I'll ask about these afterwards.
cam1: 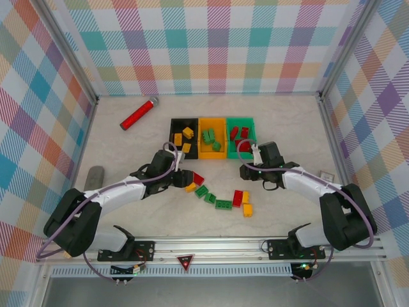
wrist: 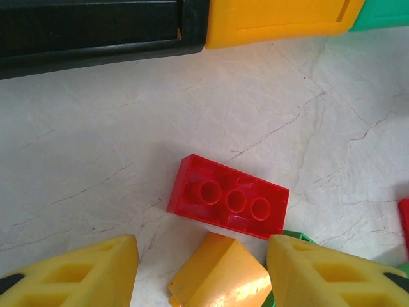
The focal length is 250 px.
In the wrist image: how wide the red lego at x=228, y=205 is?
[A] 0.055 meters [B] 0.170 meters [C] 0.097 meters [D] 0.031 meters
D
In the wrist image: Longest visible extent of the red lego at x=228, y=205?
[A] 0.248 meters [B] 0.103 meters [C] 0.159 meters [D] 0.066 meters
D
